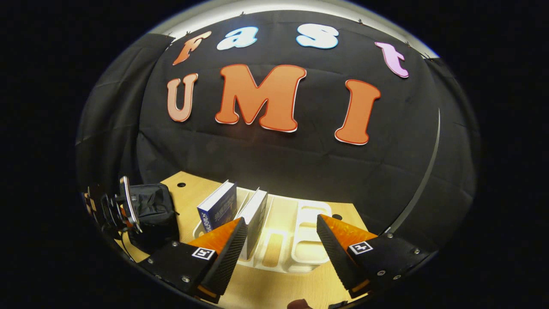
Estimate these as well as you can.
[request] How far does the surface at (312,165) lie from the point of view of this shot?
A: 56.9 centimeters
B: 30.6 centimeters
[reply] A
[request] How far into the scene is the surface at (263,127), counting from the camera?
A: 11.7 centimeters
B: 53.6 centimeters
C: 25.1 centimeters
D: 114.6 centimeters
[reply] B
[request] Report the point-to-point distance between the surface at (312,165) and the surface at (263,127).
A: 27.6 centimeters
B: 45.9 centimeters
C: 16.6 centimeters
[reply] A
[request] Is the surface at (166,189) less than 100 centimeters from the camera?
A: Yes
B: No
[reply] A
